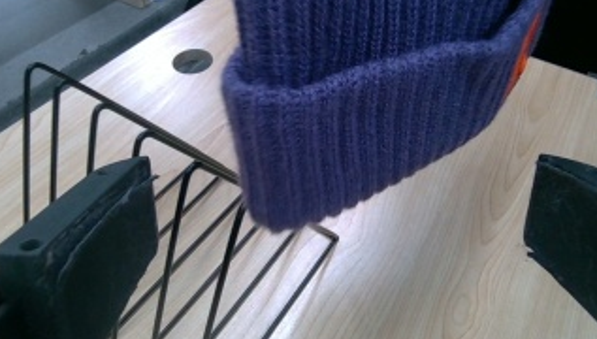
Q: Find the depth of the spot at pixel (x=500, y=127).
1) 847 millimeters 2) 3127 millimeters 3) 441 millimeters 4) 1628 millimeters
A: 3
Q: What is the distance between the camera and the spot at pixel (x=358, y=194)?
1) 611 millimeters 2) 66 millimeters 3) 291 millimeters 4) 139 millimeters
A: 4
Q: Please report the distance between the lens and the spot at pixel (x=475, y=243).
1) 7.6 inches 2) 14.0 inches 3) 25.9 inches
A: 2
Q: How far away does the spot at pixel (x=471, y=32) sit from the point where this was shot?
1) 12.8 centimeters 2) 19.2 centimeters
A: 1
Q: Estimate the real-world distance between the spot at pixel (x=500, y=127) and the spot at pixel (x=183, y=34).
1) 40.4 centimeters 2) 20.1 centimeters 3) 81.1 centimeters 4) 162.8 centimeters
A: 1
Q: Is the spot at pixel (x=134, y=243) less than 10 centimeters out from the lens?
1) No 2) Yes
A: 2
